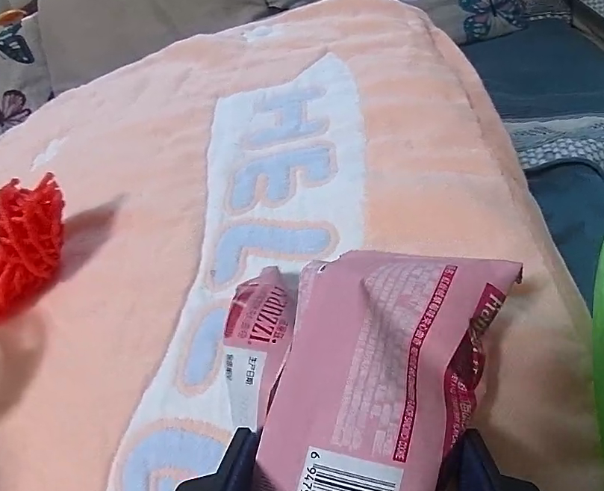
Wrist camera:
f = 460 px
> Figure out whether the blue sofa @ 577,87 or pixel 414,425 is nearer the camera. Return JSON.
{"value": "pixel 414,425"}
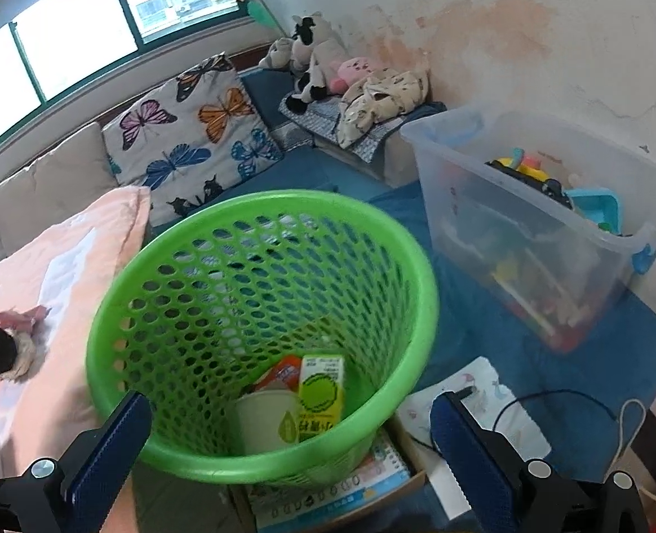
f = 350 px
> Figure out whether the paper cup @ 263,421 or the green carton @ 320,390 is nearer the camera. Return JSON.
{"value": "paper cup"}
